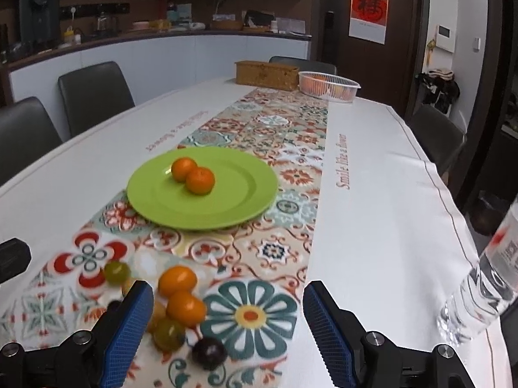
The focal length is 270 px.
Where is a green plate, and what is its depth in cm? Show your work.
Pixel: (244, 189)
Edges: (126, 188), (277, 188)
Apparent span = 277 - 126 = 151 px
Real span ≈ 21.5 cm
Distance = focal length * real span / apparent span = 270 * 21.5 / 151 = 38.4 cm
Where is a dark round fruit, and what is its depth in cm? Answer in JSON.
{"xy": [208, 352], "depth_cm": 18.7}
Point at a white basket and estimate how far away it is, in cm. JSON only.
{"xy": [322, 86], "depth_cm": 86.7}
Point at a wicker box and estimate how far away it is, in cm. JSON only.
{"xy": [259, 74], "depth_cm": 99.2}
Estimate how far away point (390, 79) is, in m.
1.838
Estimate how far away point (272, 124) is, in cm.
63.7
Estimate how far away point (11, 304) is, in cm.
21.8
